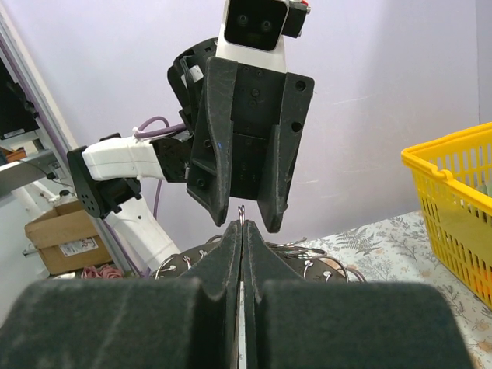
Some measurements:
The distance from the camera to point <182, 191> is 83.5 cm.
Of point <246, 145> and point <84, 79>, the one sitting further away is point <84, 79>.
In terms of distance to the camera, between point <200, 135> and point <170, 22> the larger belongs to point <170, 22>.
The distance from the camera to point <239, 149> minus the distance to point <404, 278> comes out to -37.5 cm.
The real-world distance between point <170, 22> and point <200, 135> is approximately 58.0 cm.
